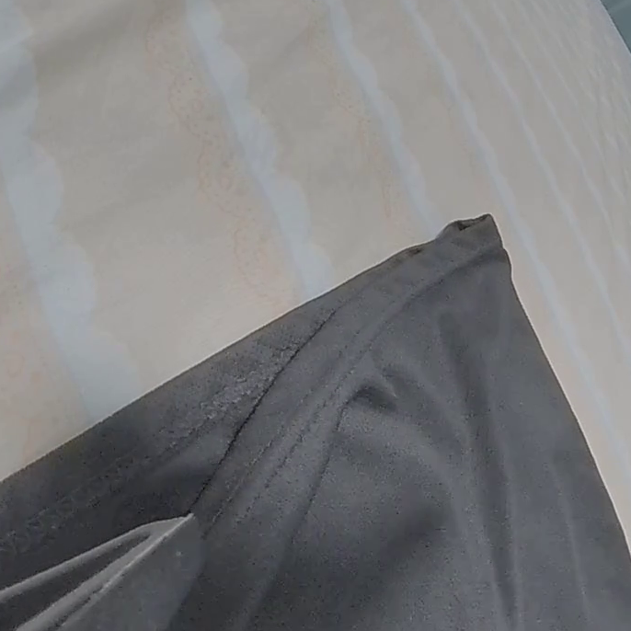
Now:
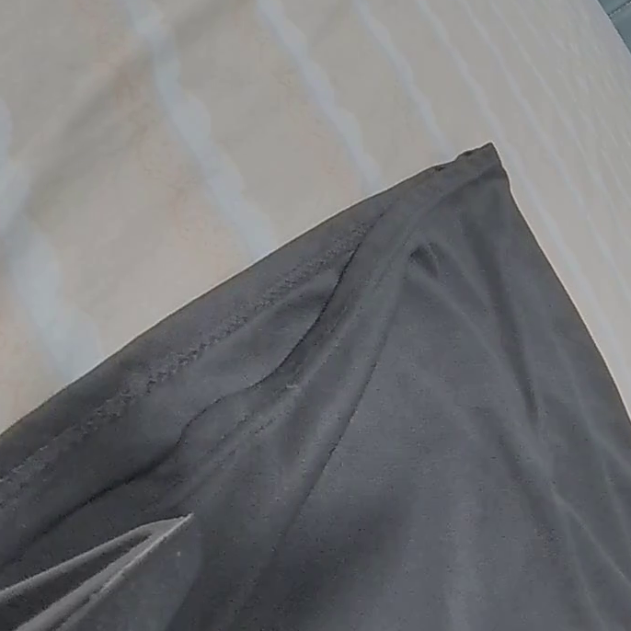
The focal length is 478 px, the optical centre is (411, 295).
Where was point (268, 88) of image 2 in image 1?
[173, 139]
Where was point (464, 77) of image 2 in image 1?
[469, 129]
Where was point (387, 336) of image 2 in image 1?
[298, 515]
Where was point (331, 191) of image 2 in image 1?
[243, 293]
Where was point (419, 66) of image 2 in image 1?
[410, 113]
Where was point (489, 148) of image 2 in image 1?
[487, 222]
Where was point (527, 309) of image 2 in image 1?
[517, 447]
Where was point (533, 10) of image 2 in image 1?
[562, 55]
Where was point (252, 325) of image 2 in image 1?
[78, 512]
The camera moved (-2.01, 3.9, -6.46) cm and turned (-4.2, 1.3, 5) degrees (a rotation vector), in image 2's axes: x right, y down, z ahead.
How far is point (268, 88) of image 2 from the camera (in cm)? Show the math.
In image 1: (173, 139)
Lens distortion: too large to triangulate
Depth ≈ 19.9 cm
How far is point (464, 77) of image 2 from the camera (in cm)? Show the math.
In image 1: (469, 129)
Lens distortion: too large to triangulate
Depth ≈ 33.1 cm
